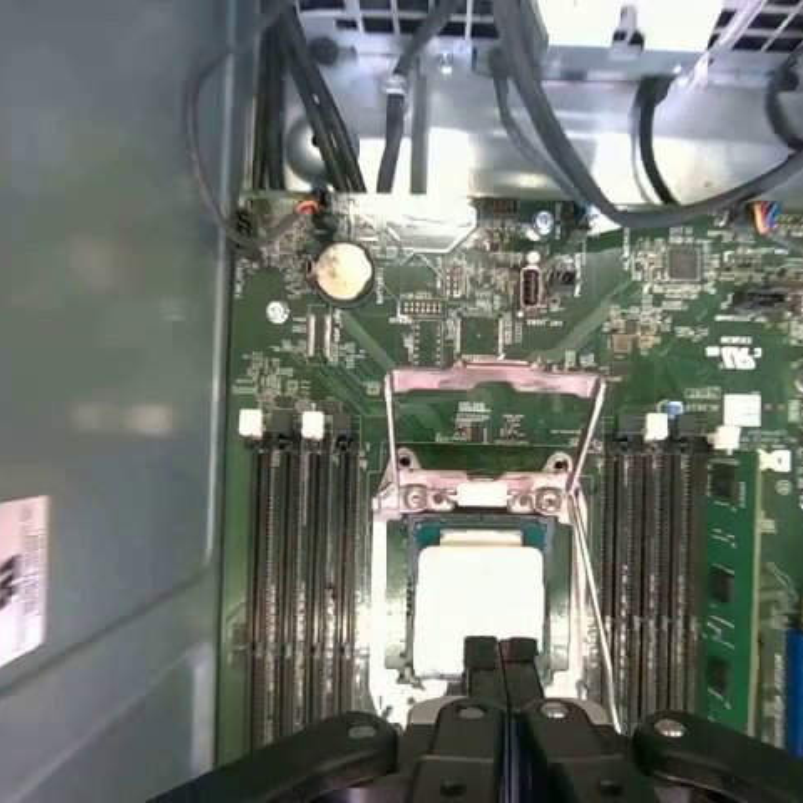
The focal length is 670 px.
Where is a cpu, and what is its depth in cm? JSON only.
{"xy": [475, 604], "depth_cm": 22.6}
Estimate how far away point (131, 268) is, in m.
0.165
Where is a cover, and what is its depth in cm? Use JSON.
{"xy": [475, 492], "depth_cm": 23.0}
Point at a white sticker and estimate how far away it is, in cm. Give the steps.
Location: (15, 577)
Edges: (13, 659), (19, 498)
Apparent size = √((19 - 13)² + (659 - 498)²) = 161 px
Physical size ≈ 3.0 cm
Depth = focal length × physical size / apparent size = 670 × 3.0 / 161 = 12.5 cm
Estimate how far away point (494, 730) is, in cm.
10.5
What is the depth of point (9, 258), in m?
0.116
